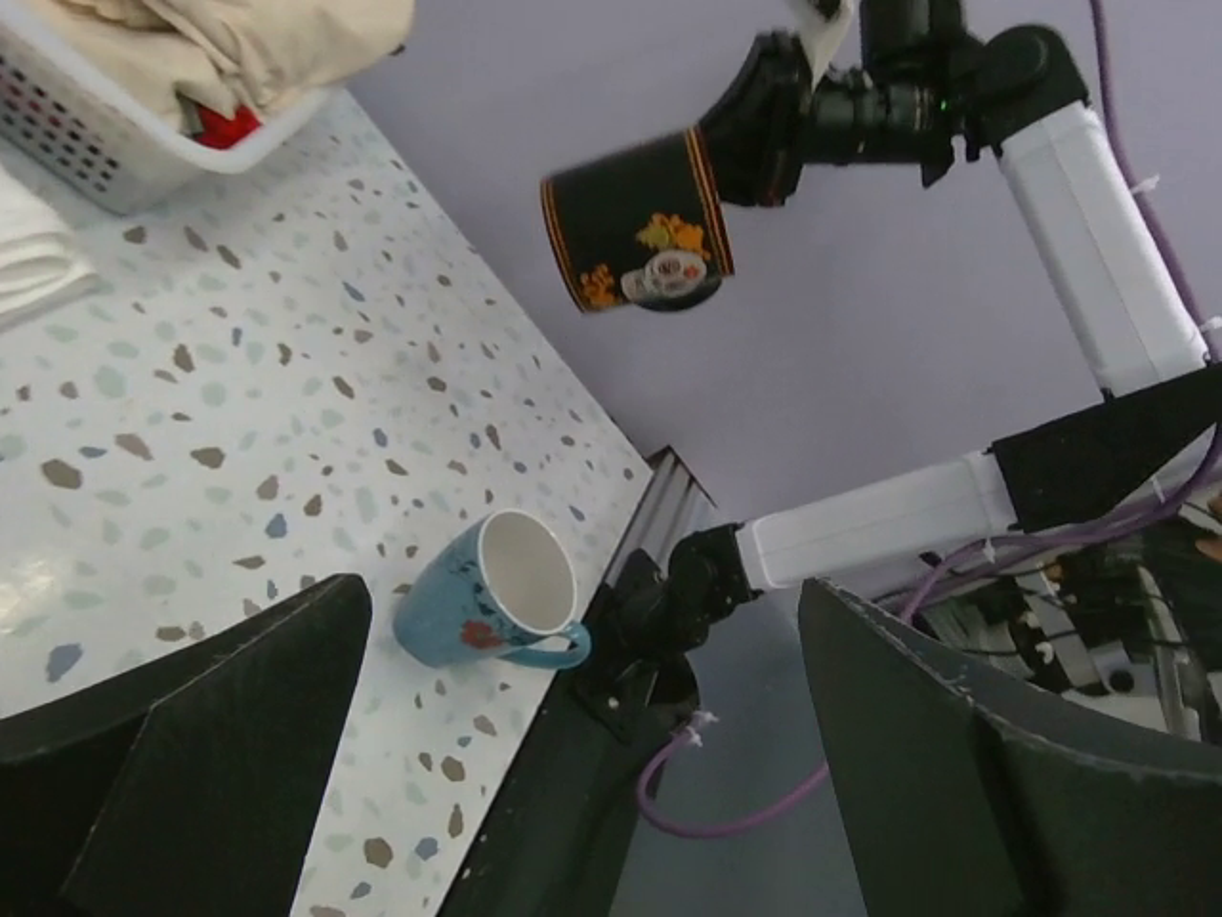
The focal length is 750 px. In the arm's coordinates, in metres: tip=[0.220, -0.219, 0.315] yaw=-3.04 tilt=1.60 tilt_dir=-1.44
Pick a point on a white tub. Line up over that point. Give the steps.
White tub: pixel (96, 144)
Where the gripper would land: (55, 892)
Gap right in the picture ≈ -0.162 m (as if seen from straight overhead; perspective puts the point's pixel right of the landing spot)
Gap up in the picture ≈ 0.336 m
Picture right, in the arm's axes = (cos(yaw), sin(yaw)) = (cos(-3.04), sin(-3.04)) = (-0.995, -0.101)
Picture up, in the arm's axes = (-sin(yaw), cos(yaw)) = (0.101, -0.995)
Move = gap right × picture right + gap up × picture up = -0.162 × (-0.995, -0.101) + 0.336 × (0.101, -0.995) = (0.195, -0.318) m
New position = tip + move = (0.220, -0.219) + (0.195, -0.318) = (0.415, -0.537) m
Distance to move = √(0.195² + (-0.318)²) = 0.373 m
Already lined up (within 0.02 m)? 0.373 ≥ 0.02, so no
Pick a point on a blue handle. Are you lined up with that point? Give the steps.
Blue handle: pixel (560, 658)
Where the gripper would land: (55, 892)
Gap right in the picture ≈ 0.215 m
Gap up in the picture ≈ 0.170 m
Picture right, in the arm's axes = (cos(yaw), sin(yaw)) = (cos(-3.04), sin(-3.04)) = (-0.995, -0.101)
Picture up, in the arm's axes = (-sin(yaw), cos(yaw)) = (0.101, -0.995)
Move = gap right × picture right + gap up × picture up = 0.215 × (-0.995, -0.101) + 0.170 × (0.101, -0.995) = (-0.197, -0.191) m
New position = tip + move = (0.220, -0.219) + (-0.197, -0.191) = (0.023, -0.410) m
Distance to move = √((-0.197)² + (-0.191)²) = 0.274 m
Lined up (within 0.02 m)? 0.274 ≥ 0.02, so no
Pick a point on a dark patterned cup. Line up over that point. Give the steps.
Dark patterned cup: pixel (640, 220)
Where the gripper would land: (55, 892)
Gap right in the picture ≈ 0.096 m
Gap up in the picture ≈ 0.357 m
Picture right, in the arm's axes = (cos(yaw), sin(yaw)) = (cos(-3.04), sin(-3.04)) = (-0.995, -0.101)
Picture up, in the arm's axes = (-sin(yaw), cos(yaw)) = (0.101, -0.995)
Move = gap right × picture right + gap up × picture up = 0.096 × (-0.995, -0.101) + 0.357 × (0.101, -0.995) = (-0.059, -0.365) m
New position = tip + move = (0.220, -0.219) + (-0.059, -0.365) = (0.161, -0.584) m
Distance to move = √((-0.059)² + (-0.365)²) = 0.370 m
Already lined up (within 0.02 m)? 0.370 ≥ 0.02, so no
